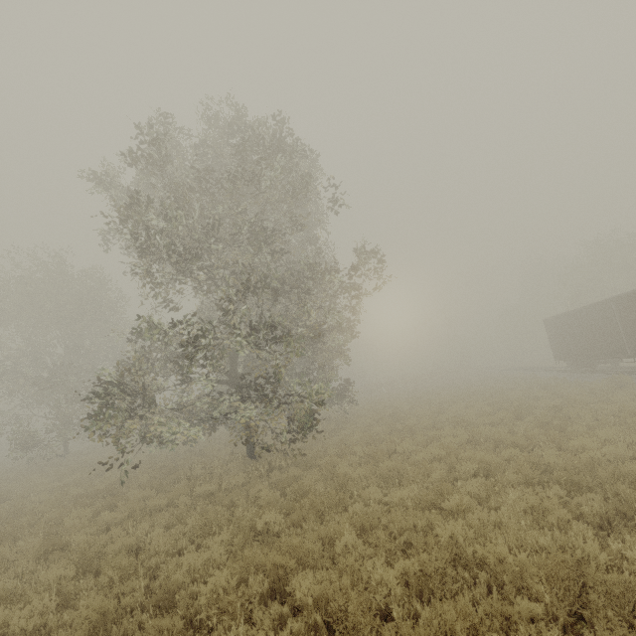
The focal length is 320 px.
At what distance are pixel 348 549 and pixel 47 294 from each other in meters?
29.8

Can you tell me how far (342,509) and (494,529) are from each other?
132 inches

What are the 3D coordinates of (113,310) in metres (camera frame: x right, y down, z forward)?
(-17.75, -0.65, 27.64)

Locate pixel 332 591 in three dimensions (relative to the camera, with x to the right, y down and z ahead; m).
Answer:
(0.20, 3.72, 4.32)

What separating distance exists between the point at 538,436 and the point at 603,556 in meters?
7.51

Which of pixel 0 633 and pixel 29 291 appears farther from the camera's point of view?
pixel 29 291

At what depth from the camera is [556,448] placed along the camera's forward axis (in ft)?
31.7

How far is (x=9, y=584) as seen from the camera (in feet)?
21.5

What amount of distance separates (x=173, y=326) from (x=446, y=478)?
8500 millimetres

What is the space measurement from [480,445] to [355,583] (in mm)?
8162

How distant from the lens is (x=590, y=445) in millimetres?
8664

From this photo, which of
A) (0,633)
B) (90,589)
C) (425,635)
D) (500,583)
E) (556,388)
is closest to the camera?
(425,635)

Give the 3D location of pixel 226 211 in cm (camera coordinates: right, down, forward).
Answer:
(-350, -407, 1211)

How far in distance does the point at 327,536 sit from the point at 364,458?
6.06m

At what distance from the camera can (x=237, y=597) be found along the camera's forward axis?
15.3 ft

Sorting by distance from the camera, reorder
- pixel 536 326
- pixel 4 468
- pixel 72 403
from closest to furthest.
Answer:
pixel 72 403, pixel 4 468, pixel 536 326

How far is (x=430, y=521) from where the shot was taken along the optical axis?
618cm

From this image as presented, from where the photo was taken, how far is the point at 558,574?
13.7 ft

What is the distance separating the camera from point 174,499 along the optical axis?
10156 mm

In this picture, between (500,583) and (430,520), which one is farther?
(430,520)

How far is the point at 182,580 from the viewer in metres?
5.80

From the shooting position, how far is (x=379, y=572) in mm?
4977

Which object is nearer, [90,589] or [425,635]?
[425,635]
